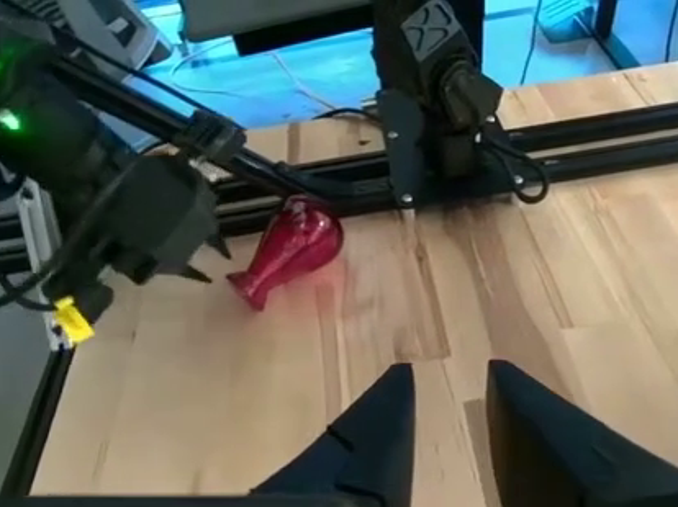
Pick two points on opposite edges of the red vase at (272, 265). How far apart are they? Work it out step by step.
Real size ≈ 10.7 cm
Edges: (242, 296), (328, 210)
Apparent size = √((328 - 242)² + (296 - 210)²) = 122 px
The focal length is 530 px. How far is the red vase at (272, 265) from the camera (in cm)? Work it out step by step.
Distance = focal length · real size / apparent size = 530 · 10.7 / 122 = 46.5 cm
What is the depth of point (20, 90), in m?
0.293
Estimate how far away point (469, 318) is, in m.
0.437
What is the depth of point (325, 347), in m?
0.432
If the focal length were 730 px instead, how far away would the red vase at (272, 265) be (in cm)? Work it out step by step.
Distance = focal length · real size / apparent size = 730 · 10.7 / 122 = 64.0 cm
